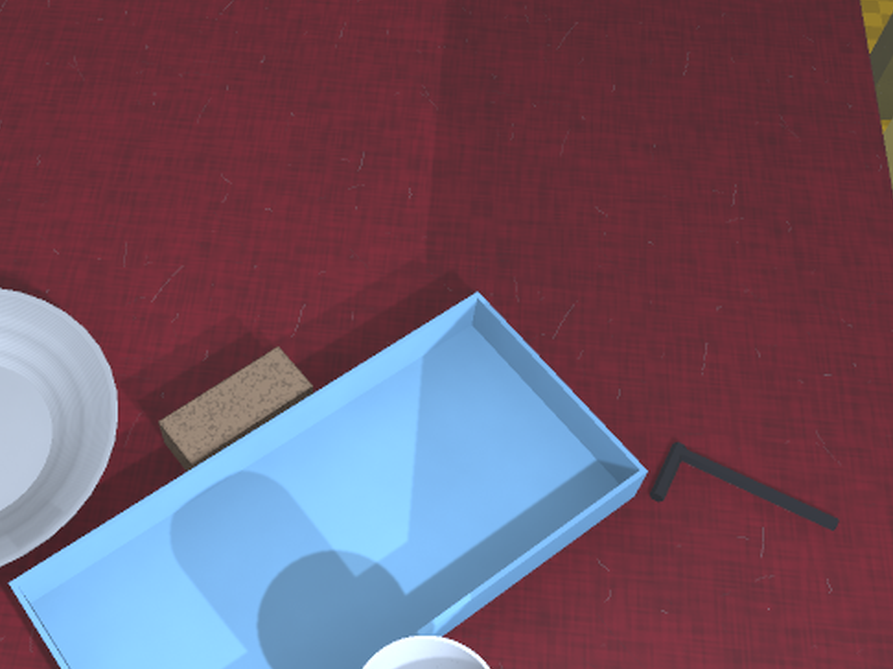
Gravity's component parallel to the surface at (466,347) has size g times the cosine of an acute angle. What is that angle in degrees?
90 deg

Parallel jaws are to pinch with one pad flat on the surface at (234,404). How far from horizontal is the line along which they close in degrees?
90 deg

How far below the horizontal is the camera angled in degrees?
57 deg

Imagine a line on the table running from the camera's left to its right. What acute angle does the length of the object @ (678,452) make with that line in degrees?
26 deg

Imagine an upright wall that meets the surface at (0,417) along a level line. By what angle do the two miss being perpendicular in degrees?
0 deg

